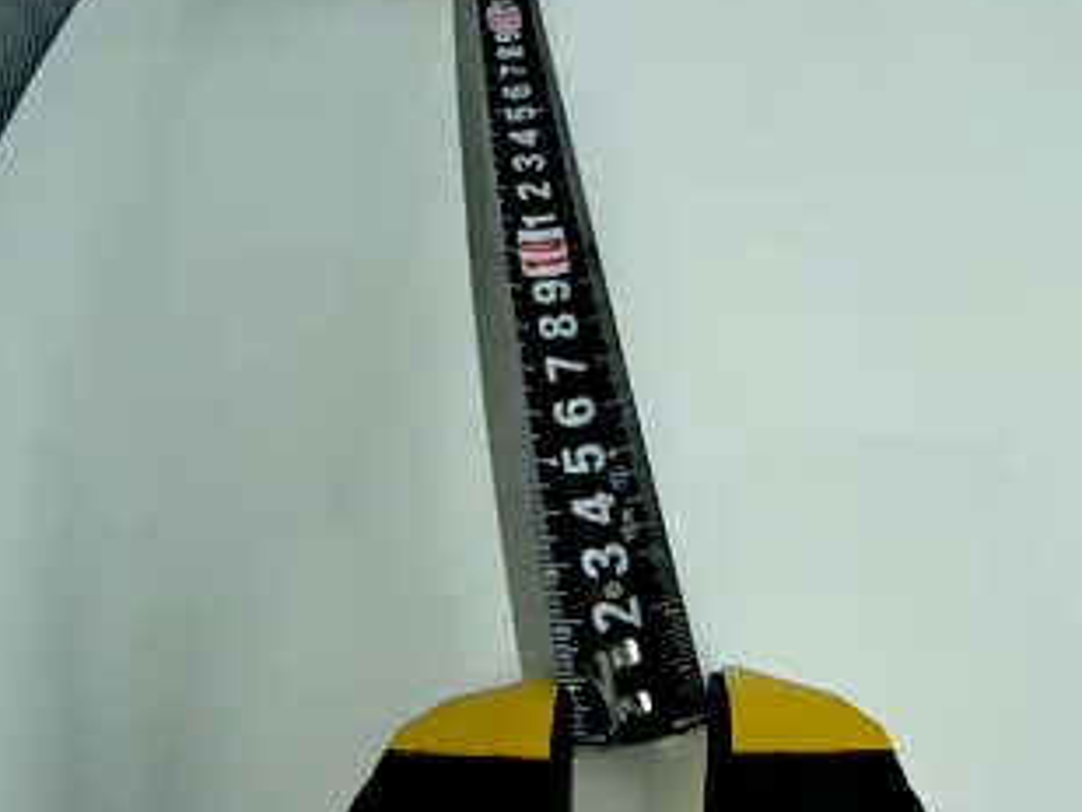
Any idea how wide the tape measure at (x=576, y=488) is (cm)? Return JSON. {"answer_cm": 3.0}
